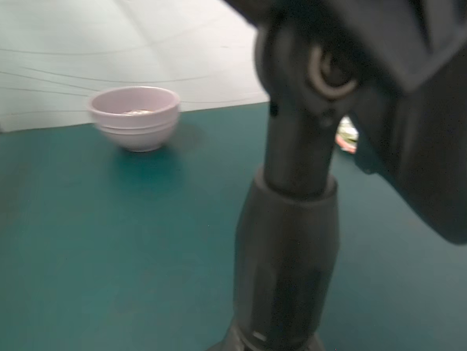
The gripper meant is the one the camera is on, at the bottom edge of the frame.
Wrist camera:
Prompt: How far does the hand need to go straight ahead to be even with the bowl at pixel x=136, y=96?
Response: ~38.3 centimetres

Prompt: vertical offset of the bowl at pixel x=136, y=96 from the tool axis in the gripper's own frame?
Response: 0.8 centimetres up

Prompt: Left of the end effector or right of it, where's the bowl at pixel x=136, y=96?
Response: left

